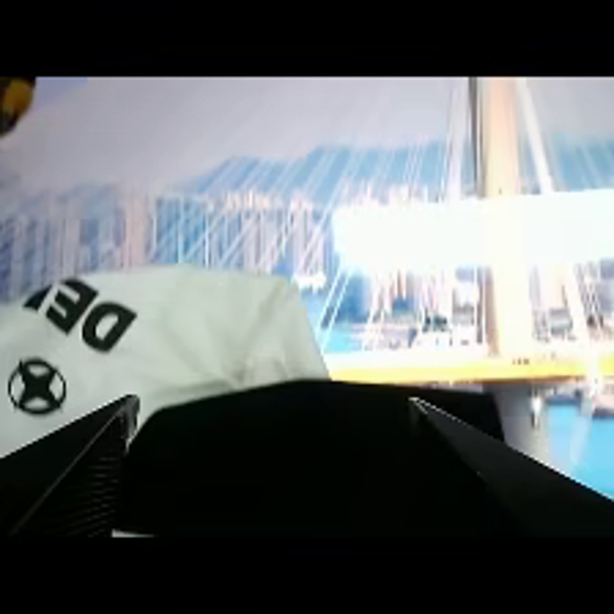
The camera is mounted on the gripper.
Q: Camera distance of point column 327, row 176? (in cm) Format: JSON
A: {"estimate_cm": 53.9}
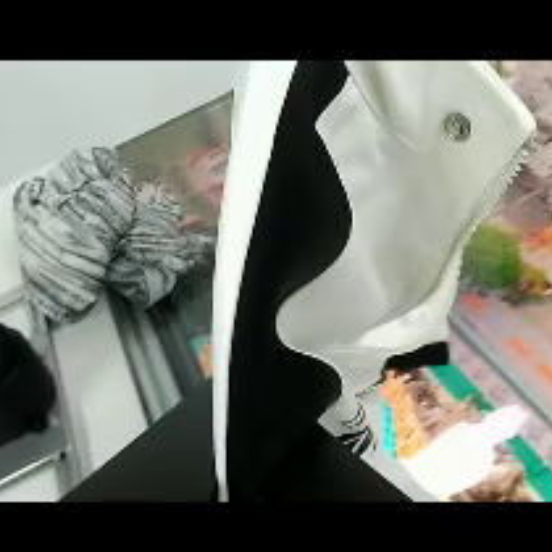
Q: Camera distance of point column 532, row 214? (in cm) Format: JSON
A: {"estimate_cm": 70.3}
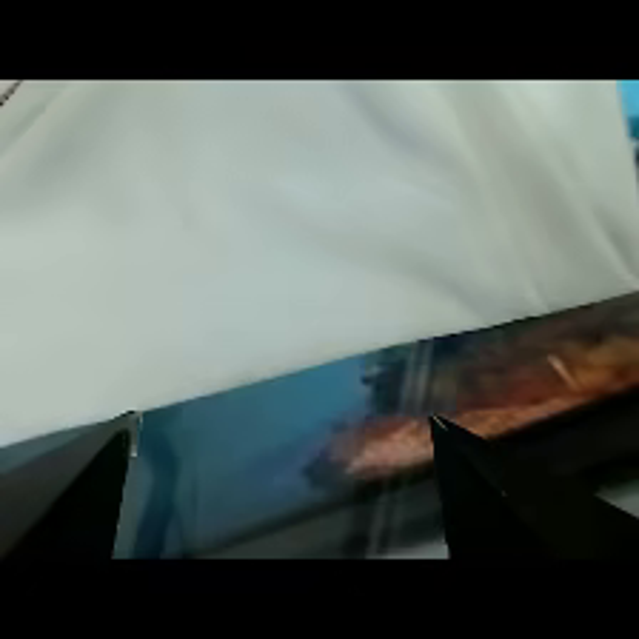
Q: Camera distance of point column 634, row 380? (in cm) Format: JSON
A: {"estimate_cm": 18.4}
